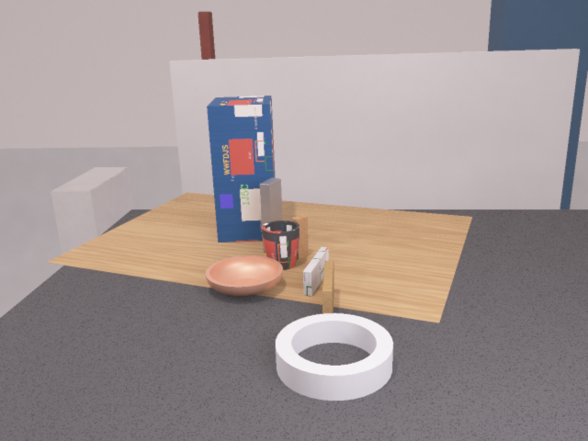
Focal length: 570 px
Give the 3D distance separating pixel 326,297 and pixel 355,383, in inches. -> 4.8
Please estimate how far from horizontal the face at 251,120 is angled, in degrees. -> 90
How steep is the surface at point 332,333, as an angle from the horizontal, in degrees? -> 90
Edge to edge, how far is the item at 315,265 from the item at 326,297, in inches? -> 0.5
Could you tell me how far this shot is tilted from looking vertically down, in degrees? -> 71
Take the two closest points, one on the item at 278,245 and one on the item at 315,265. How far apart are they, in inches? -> 1.2
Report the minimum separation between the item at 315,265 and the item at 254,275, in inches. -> 1.1
